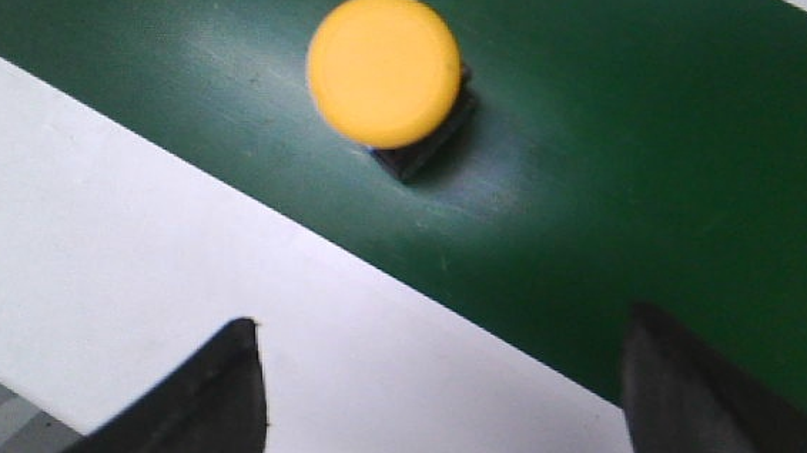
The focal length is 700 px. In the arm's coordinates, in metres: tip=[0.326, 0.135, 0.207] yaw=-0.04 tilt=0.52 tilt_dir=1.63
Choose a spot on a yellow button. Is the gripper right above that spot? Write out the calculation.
Yellow button: pixel (381, 54)
Where the gripper would land: (466, 326)
Error right in the image ≈ -0.016 m
Error up in the image ≈ 0.067 m
Image right, in the arm's axes = (cos(yaw), sin(yaw)) = (cos(-0.04), sin(-0.04)) = (0.999, -0.040)
Image up, in the arm's axes = (-sin(yaw), cos(yaw)) = (0.040, 0.999)
Move = error right × image right + error up × image up = -0.016 × (0.999, -0.040) + 0.067 × (0.040, 0.999) = (-0.013, 0.068) m
Target = tip + move = (0.326, 0.135) + (-0.013, 0.068) = (0.313, 0.203) m
Distance to move = √((-0.013)² + 0.068²) = 0.069 m
Lined up (within 0.02 m)? 0.069 ≥ 0.02, so no
